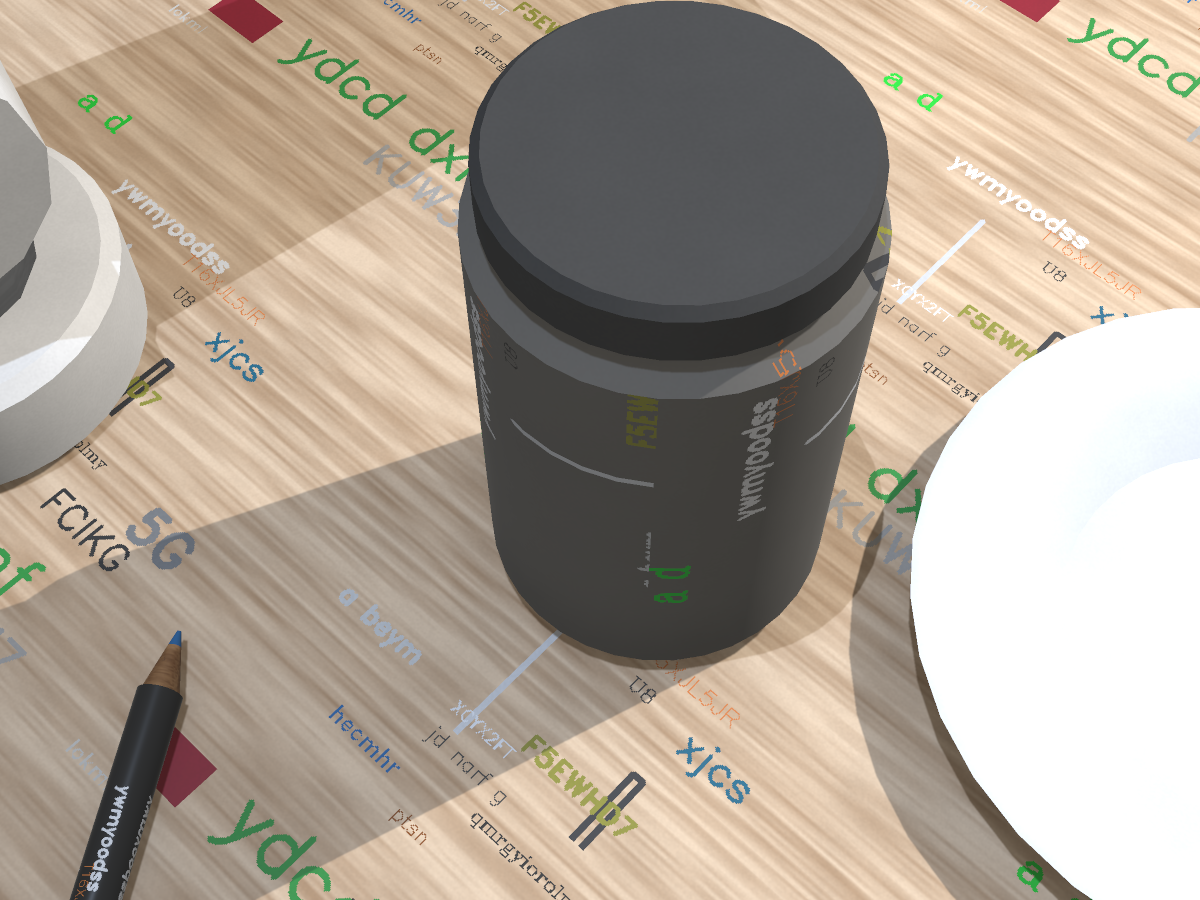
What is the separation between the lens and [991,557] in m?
0.381

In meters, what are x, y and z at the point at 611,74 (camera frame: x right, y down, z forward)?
(0.002, -0.067, 0.291)

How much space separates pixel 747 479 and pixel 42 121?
0.264 m

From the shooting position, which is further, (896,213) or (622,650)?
(896,213)

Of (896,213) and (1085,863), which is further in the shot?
(896,213)

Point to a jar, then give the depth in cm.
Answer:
[669,316], 26.5 cm

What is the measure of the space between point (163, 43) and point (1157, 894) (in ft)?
1.158

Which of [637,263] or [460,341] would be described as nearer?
[637,263]

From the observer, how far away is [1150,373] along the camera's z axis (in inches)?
15.99

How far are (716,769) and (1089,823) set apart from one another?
0.080 meters

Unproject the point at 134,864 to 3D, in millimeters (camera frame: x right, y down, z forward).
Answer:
(-101, 90, 355)

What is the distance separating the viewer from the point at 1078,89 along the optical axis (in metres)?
0.472

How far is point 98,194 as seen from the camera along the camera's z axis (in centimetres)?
41.0

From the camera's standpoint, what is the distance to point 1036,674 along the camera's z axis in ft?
1.209

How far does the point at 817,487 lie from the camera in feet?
1.100

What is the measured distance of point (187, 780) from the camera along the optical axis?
14.38 inches

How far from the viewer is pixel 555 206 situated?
275 mm

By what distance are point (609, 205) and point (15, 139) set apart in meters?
0.134
